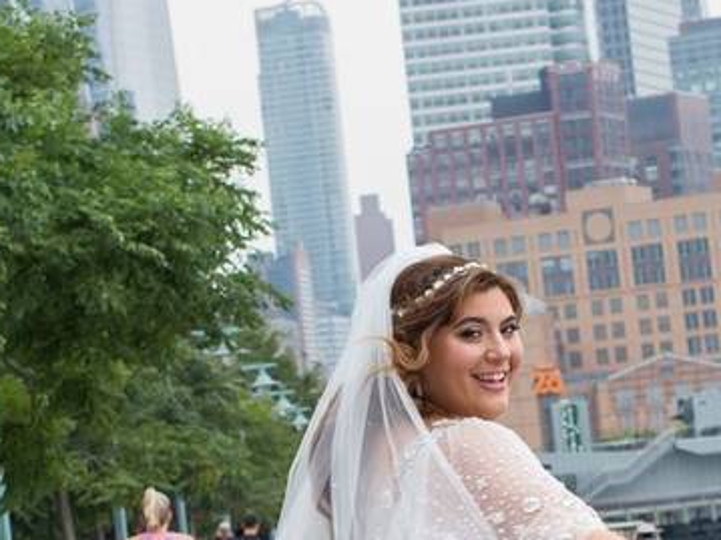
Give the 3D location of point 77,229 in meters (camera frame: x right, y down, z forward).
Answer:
(-2.93, -0.42, 29.99)

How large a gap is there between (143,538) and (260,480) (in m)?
52.5

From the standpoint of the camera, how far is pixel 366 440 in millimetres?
4714

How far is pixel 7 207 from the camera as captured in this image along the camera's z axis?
23.9 meters

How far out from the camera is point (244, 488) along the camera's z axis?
7366 centimetres

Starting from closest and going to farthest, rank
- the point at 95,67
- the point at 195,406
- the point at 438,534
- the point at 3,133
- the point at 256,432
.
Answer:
the point at 438,534, the point at 3,133, the point at 95,67, the point at 195,406, the point at 256,432

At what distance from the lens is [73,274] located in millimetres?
30143

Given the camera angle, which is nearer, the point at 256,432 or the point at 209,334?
the point at 209,334

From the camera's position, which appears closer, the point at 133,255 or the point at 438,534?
the point at 438,534

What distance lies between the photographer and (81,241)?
2982 centimetres

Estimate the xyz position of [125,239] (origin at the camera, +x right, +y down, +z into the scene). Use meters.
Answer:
(-2.40, -0.31, 29.65)

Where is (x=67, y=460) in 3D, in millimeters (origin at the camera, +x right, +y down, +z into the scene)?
(-3719, 2418, 36875)

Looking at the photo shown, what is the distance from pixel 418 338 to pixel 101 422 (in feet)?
98.6

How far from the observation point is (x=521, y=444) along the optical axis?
4.47 metres

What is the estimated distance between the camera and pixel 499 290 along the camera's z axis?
461 cm

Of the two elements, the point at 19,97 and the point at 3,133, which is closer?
the point at 3,133

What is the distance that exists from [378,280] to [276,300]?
94.8ft

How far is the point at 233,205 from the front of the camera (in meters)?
32.1

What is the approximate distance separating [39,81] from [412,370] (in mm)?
29861

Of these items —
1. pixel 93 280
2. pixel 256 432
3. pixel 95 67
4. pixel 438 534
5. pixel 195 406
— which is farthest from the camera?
pixel 256 432

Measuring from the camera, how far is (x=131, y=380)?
124 feet

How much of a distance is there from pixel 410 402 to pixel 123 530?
53.5 meters

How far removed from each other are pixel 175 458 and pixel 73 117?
15802 mm
